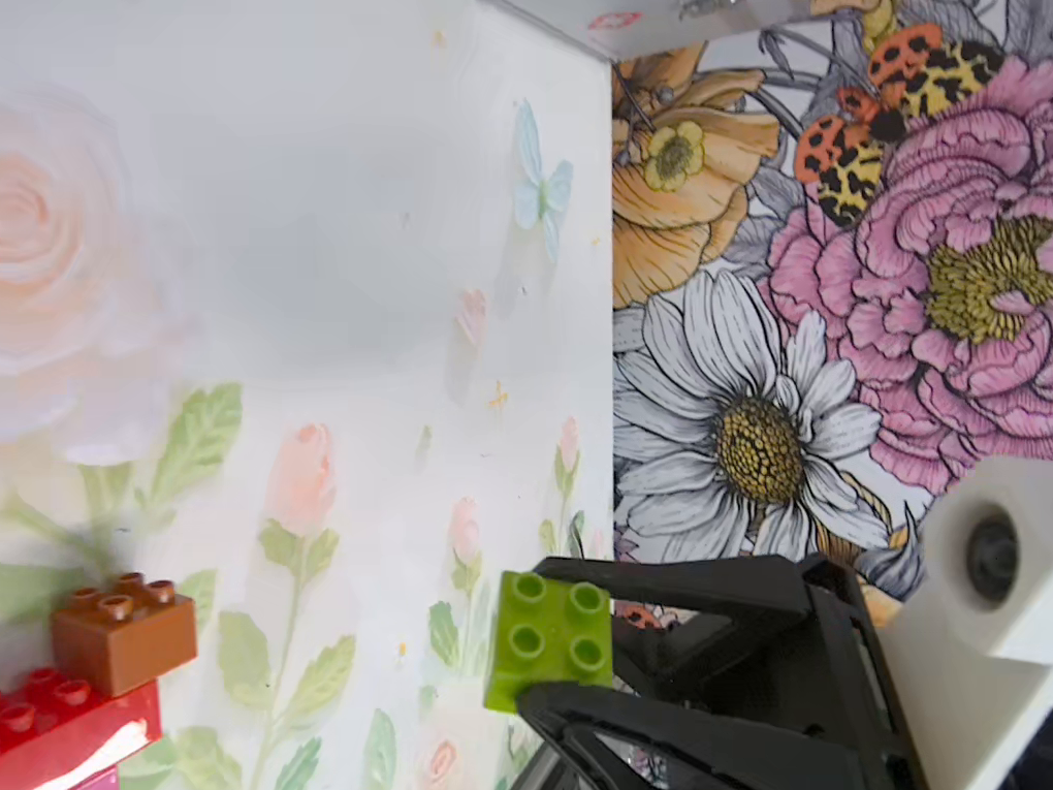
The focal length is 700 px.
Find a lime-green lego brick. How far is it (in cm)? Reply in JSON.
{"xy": [553, 617], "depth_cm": 19.8}
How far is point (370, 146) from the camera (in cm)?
34.8
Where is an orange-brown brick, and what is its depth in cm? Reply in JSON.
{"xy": [127, 630], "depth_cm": 21.0}
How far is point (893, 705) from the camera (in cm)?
19.3
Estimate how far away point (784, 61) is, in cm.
63.2
